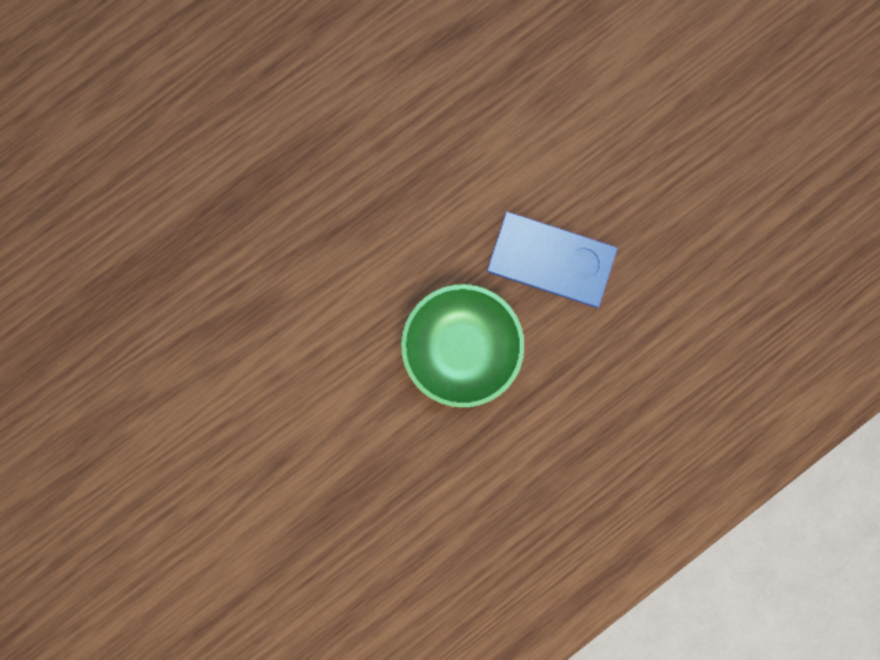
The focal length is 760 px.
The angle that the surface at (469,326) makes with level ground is 0 deg.
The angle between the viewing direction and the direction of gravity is 4 deg.
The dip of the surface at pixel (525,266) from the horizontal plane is 0 deg.
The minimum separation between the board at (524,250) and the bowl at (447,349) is 2.2 cm.
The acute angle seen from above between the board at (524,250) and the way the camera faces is 75 deg.
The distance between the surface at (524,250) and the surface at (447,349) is 9.7 cm.
